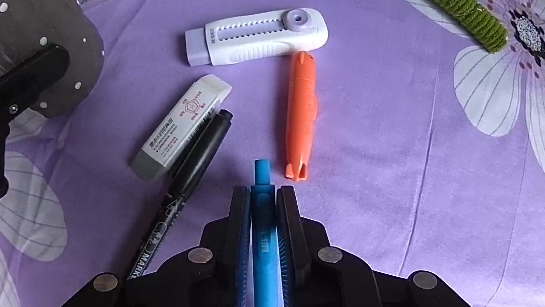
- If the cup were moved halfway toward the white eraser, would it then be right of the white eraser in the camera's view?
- No
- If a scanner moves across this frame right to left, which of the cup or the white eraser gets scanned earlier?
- The white eraser
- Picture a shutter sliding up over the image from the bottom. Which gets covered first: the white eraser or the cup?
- The white eraser
